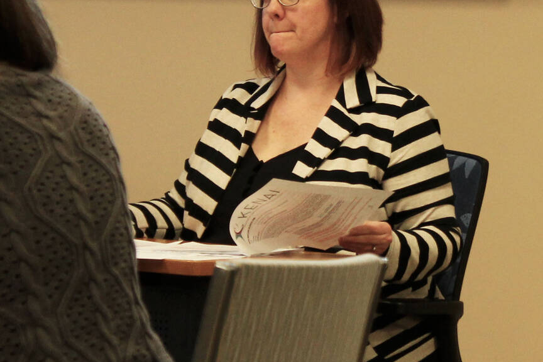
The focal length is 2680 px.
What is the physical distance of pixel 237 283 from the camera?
2994 millimetres

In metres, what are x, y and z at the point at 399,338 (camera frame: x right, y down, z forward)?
(0.23, 0.28, 4.85)

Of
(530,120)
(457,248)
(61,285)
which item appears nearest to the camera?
(61,285)

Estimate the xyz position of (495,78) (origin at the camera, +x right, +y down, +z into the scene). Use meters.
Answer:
(0.57, -0.26, 6.91)

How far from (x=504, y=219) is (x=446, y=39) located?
1.60 feet

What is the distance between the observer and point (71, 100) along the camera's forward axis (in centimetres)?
313

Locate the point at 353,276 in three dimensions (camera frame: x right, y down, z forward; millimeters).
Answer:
(102, 119, 3344)

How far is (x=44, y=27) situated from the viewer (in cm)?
320

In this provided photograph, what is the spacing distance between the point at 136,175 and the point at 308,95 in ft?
5.94

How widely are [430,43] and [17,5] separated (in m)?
3.96

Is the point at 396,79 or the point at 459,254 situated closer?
the point at 459,254

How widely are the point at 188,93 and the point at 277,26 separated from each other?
1760 millimetres

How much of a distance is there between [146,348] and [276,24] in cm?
250

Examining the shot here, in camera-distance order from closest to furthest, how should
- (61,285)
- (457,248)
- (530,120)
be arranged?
(61,285)
(457,248)
(530,120)

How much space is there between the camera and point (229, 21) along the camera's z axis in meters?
7.23

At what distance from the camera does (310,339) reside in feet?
10.7

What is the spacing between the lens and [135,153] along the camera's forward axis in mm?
7340

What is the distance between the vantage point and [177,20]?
727cm

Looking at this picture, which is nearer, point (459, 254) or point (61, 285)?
point (61, 285)

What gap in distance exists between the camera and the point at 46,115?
303cm

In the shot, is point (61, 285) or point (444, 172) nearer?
point (61, 285)

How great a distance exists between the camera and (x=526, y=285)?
690 centimetres

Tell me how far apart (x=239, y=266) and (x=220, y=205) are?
245cm
